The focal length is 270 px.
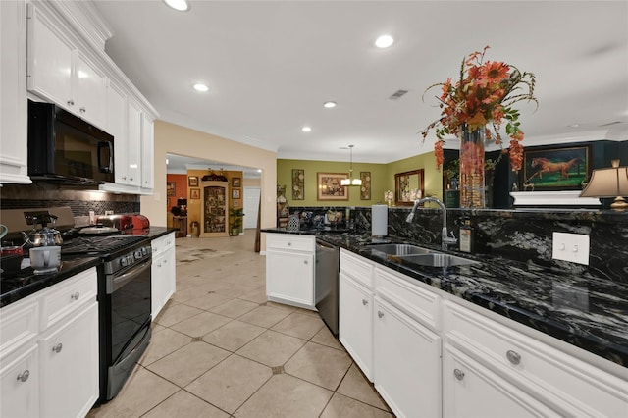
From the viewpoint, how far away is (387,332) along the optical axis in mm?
1464

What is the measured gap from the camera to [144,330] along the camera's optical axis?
2088mm

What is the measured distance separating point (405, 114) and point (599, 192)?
8.84 feet

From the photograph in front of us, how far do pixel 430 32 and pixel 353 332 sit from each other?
247cm

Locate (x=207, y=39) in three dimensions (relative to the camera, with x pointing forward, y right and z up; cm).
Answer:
(229, -92, 147)

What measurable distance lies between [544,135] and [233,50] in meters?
6.56

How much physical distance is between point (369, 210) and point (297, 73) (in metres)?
1.71

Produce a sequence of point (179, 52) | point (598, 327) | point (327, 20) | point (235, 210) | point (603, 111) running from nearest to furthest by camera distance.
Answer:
point (598, 327) → point (327, 20) → point (179, 52) → point (603, 111) → point (235, 210)

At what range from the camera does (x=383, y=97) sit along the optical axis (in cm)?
363

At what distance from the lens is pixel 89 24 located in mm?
1933

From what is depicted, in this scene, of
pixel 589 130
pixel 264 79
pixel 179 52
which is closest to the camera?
pixel 179 52

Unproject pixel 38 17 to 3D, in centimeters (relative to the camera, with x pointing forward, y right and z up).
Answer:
(147, -152, 106)

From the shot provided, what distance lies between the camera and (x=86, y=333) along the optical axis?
4.52 feet

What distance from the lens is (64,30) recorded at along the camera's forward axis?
166cm

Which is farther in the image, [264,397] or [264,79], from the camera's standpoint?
[264,79]

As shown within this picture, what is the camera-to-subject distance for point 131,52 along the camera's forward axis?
2484 millimetres

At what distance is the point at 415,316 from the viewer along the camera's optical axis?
121 centimetres

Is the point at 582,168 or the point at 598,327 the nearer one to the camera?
the point at 598,327

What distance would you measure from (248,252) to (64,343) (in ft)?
17.5

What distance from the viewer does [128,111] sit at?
8.63ft

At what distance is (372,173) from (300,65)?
6112 millimetres

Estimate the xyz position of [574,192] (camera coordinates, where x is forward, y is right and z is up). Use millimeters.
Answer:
(5582, 5485, 341)
